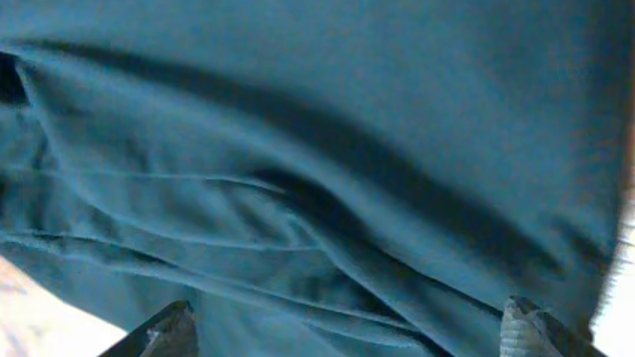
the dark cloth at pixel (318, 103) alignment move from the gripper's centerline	Left by 1 cm / up by 1 cm
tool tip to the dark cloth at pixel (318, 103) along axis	12 cm
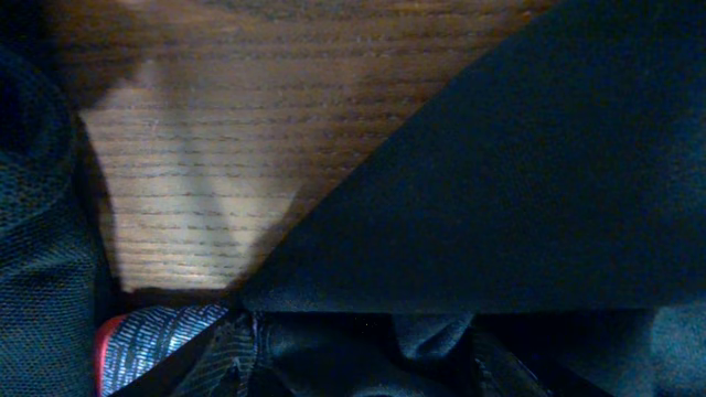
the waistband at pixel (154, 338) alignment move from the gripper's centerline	Left by 5 cm / down by 0 cm
